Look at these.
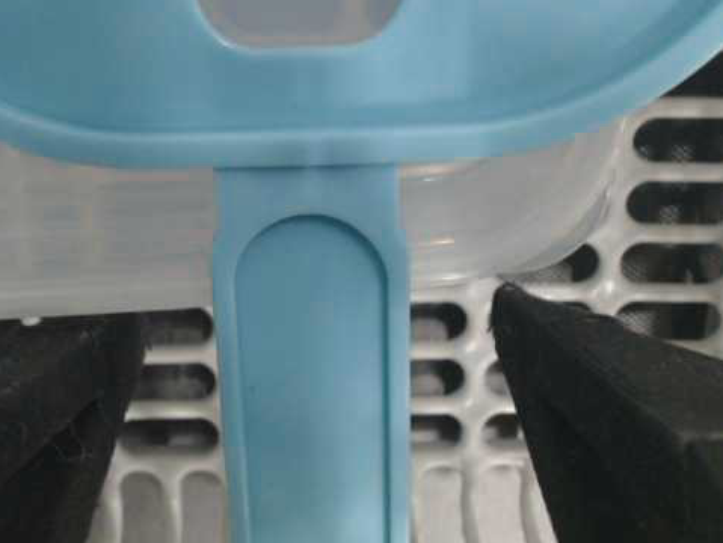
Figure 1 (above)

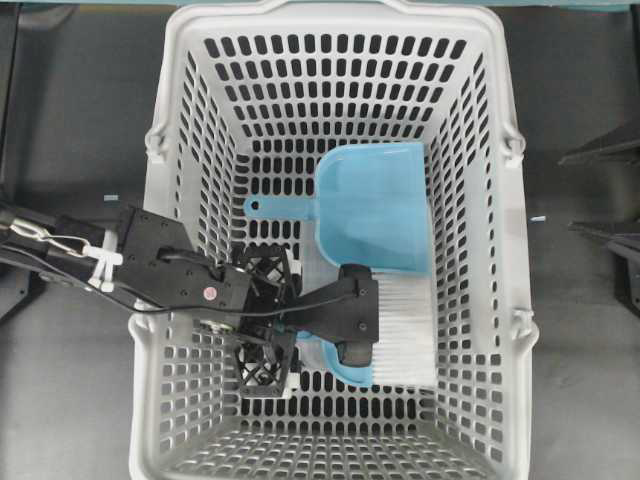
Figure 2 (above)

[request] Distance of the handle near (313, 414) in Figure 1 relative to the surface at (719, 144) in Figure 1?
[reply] roughly 128 mm
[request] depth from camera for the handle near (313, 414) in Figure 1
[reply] roughly 133 mm
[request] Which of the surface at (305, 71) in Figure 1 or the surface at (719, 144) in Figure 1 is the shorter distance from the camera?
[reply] the surface at (305, 71) in Figure 1
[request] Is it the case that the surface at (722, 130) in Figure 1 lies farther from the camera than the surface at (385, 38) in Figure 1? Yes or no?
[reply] yes
